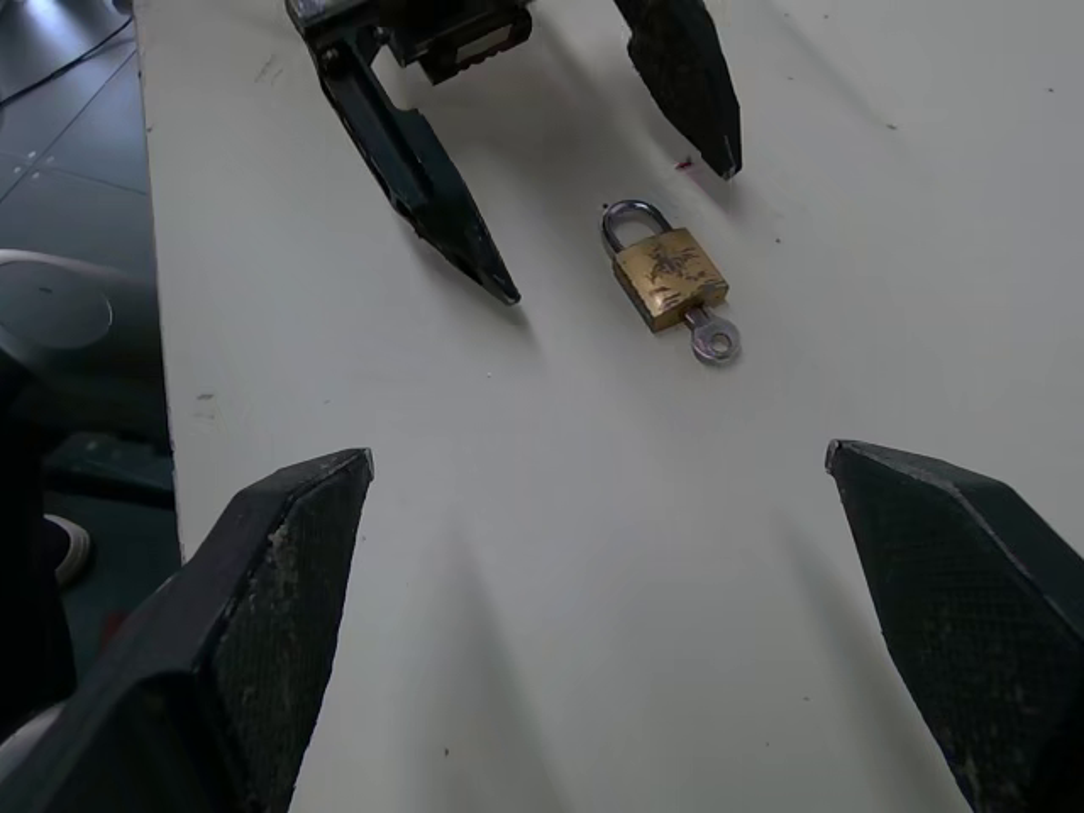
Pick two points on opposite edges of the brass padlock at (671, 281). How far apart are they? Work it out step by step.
Physical size ≈ 2.5 cm
Endpoints: (637, 308), (706, 256)
Size in the image = √((706 − 637)² + (308 − 256)²) = 86 px
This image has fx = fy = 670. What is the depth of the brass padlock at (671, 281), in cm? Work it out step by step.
Distance = focal length × physical size ÷ size in the image = 670 × 2.5 ÷ 86 = 19.5 cm
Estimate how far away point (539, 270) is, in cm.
19.6
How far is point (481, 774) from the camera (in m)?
0.138
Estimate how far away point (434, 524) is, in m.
0.162
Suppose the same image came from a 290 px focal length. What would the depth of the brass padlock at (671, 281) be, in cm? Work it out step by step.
Distance = focal length × physical size ÷ size in the image = 290 × 2.5 ÷ 86 = 8.4 cm
